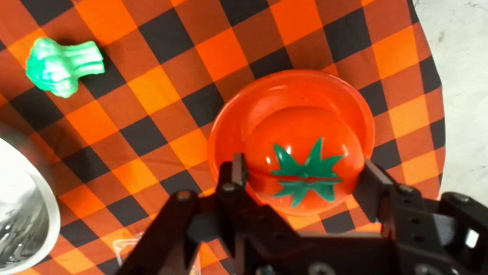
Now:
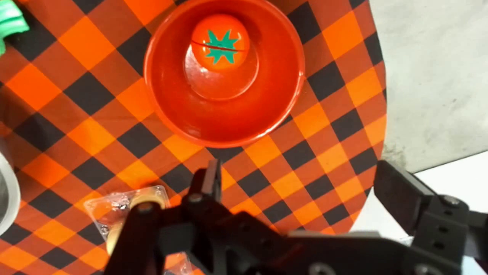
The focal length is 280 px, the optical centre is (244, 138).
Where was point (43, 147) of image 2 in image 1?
[86, 179]
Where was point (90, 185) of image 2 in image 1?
[121, 221]
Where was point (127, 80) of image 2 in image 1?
[184, 129]
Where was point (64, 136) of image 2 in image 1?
[108, 172]
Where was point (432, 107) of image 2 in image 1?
[460, 171]
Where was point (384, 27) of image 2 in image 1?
hidden
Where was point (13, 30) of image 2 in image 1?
[90, 72]
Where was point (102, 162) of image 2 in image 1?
[139, 202]
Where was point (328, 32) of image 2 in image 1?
[395, 112]
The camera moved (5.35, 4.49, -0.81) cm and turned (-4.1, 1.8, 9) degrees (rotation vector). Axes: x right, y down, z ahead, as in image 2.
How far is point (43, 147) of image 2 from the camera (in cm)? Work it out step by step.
Same point in image 1: (86, 179)
Lens distortion: small
With the camera's turn undone = (86, 179) rotated by (4.1, -1.8, -9) degrees = (83, 184)
Shift in x = 83 - 43 = 40 px
Pixels from centre = 83 - 244 = -161 px
Depth = (focal length * move right - pixels from centre * move ahead) / shift = (280 * 5.35 - (-161) * (-0.81)) / 40 = (1498 - 130.41) / 40 = 1367.59 / 40 = 34.2 cm
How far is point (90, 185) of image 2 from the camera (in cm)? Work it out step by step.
Same point in image 1: (121, 221)
Lens distortion: small
With the camera's turn undone = (121, 221) rotated by (4.1, -1.8, -9) degrees = (126, 219)
Shift in x = 126 - 90 = 36 px
Pixels from centre = 126 - 244 = -118 px
Depth = (focal length * move right - pixels from centre * move ahead) / shift = (280 * 5.35 - (-118) * (-0.81)) / 36 = (1498 - 95.58) / 36 = 1402.42 / 36 = 39.0 cm
